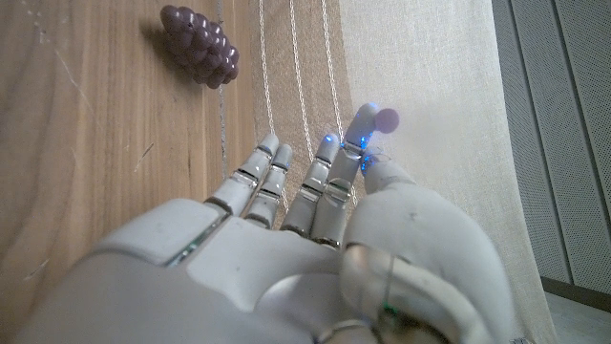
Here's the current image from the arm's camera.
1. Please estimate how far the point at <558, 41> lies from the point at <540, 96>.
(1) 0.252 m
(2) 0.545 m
1
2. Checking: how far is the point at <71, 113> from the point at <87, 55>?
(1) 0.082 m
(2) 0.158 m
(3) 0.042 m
3
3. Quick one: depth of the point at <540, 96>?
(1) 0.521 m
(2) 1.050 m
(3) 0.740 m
2
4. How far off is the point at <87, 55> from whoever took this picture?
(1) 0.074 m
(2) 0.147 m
2
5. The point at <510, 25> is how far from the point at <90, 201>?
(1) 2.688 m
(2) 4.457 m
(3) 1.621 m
3
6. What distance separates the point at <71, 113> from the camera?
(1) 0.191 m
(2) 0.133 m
2
